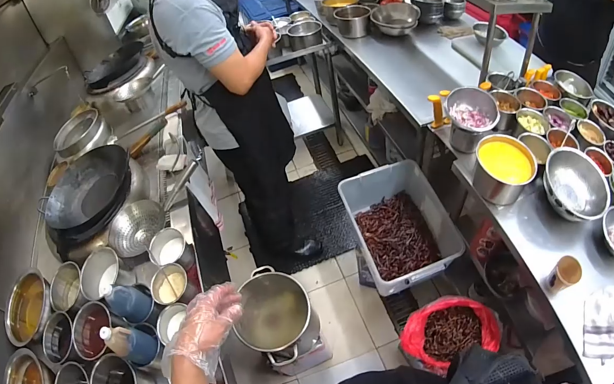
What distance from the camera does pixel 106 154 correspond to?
119.3cm

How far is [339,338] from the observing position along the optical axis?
4.633ft

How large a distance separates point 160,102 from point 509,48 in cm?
185.0

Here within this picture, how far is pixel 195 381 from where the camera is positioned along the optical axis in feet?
1.271

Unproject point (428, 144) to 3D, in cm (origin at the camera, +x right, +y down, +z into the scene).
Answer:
(42.3, -17.3, 108.8)

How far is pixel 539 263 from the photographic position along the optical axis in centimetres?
66.4

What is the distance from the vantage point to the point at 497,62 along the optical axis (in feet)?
3.531

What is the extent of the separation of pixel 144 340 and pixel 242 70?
0.774 m

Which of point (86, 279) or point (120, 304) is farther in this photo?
point (86, 279)

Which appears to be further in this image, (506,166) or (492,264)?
(492,264)

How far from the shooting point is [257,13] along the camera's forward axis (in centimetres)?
275.6

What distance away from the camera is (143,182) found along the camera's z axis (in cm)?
120.9

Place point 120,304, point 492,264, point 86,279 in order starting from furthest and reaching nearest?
point 492,264, point 86,279, point 120,304

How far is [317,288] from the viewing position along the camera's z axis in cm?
162.0

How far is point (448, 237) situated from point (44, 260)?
1787mm

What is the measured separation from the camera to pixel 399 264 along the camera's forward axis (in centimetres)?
118.6

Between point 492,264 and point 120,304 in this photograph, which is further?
point 492,264

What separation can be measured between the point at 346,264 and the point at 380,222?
0.440m

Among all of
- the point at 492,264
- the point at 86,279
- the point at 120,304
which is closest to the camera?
the point at 120,304

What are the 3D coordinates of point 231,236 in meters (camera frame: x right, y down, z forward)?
(-0.439, 0.253, 1.841)

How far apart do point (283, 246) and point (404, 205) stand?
1.941ft

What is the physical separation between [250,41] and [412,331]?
1.093m

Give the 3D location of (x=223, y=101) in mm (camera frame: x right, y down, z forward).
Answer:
(-276, -295, 1017)
